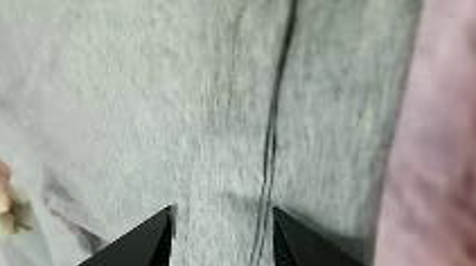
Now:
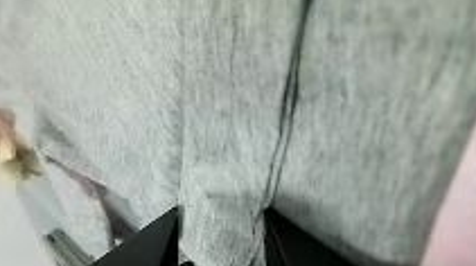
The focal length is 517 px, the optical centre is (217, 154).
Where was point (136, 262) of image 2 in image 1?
on the gripper
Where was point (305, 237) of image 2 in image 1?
on the gripper
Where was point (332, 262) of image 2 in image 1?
on the gripper
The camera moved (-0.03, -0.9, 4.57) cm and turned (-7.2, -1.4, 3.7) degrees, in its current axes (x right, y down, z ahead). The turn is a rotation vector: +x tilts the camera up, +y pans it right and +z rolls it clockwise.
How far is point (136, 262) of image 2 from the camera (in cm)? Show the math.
Same point in image 1: it moves with the camera, so can't triangulate
Estimated depth ≈ 15.2 cm
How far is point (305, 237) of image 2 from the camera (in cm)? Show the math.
Same point in image 1: it moves with the camera, so can't triangulate
Estimated depth ≈ 16.9 cm
